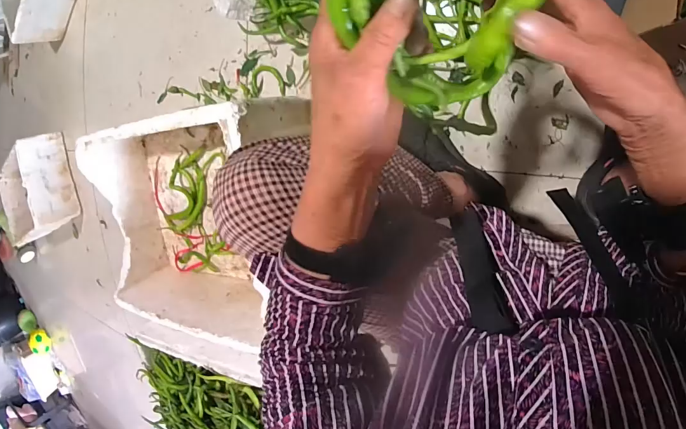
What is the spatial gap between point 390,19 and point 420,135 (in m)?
0.42

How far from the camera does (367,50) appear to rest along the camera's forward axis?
0.21 metres

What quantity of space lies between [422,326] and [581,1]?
329 mm

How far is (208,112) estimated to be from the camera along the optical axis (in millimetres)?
561

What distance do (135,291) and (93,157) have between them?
1.181 ft

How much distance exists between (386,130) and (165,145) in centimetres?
86.3

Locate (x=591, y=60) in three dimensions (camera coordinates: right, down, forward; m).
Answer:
(0.120, -0.076, 0.153)

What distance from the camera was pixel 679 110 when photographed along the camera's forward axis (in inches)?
6.10

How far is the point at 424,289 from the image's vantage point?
15.65 inches

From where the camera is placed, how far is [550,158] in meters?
0.61

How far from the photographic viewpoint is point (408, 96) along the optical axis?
242mm

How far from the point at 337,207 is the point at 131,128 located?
59.8 cm

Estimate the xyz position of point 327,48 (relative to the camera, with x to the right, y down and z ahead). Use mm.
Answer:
(-12, -104, 231)

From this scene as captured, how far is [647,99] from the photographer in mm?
155

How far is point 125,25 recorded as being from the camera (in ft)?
3.18

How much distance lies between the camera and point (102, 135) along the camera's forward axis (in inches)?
29.19

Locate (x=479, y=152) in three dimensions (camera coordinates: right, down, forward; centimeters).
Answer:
(24.2, -11.0, 66.2)

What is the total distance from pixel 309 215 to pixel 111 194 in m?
0.88
